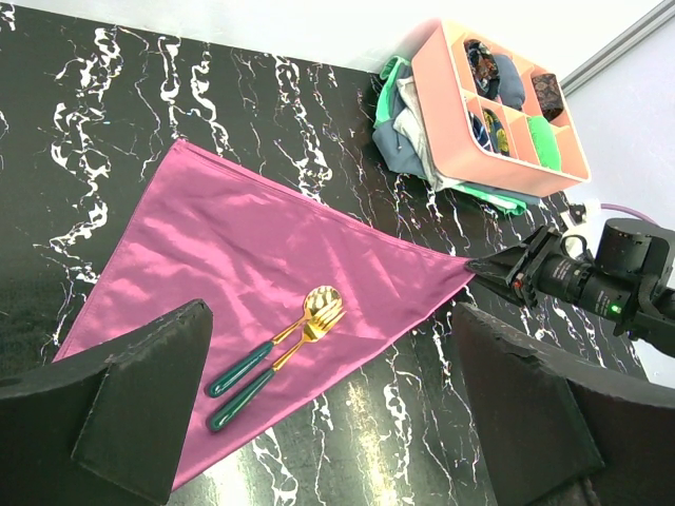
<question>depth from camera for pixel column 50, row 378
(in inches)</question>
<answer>2.9 inches</answer>
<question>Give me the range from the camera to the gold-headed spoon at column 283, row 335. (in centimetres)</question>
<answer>45.4 centimetres</answer>
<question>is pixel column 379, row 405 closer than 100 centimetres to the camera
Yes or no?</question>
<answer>yes</answer>
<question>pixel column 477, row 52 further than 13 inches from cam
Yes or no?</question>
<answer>yes</answer>
